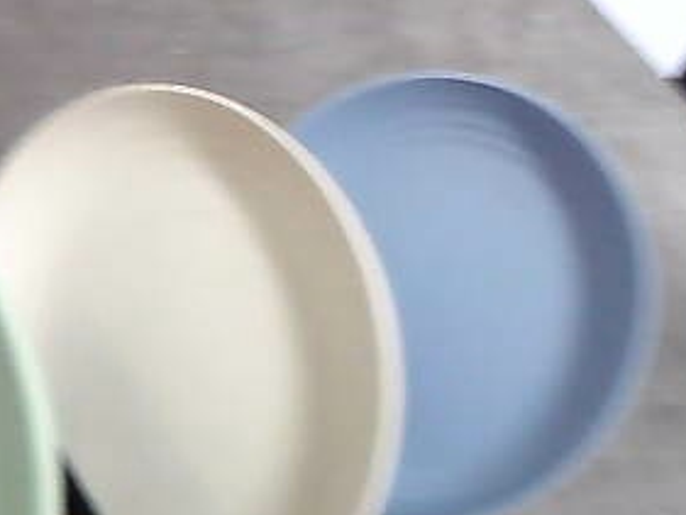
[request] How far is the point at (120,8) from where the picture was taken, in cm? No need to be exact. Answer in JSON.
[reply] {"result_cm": 71}
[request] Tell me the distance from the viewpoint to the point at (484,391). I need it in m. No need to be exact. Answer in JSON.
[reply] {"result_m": 0.49}
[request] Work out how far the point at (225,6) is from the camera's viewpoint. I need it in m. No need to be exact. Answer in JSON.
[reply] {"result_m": 0.76}
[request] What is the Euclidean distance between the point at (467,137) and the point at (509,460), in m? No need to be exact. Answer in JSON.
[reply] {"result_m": 0.14}
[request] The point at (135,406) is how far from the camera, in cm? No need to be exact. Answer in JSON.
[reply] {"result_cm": 42}
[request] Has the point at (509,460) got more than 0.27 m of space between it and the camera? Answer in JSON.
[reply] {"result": true}
